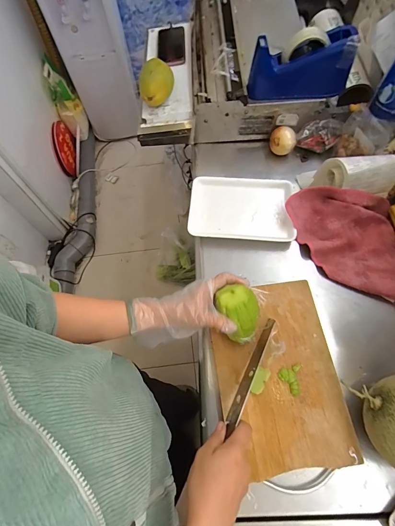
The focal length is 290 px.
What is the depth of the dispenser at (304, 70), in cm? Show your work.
Opposite edges: (250, 72), (354, 59)
Actual size ~ 21.8 cm
Size in the image = sqrt((354 - 250)**2 + (72 - 59)**2) = 105 px
Depth = focal length * actual size / size in the image = 290 * 21.8 / 105 = 60.2 cm
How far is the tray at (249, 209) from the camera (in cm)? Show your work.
Opposite edges: (187, 224), (295, 230)
Actual size ~ 23.7 cm
Size in the image = sqrt((295 - 187)**2 + (230 - 224)**2) = 108 px
Depth = focal length * actual size / size in the image = 290 * 23.7 / 108 = 63.6 cm
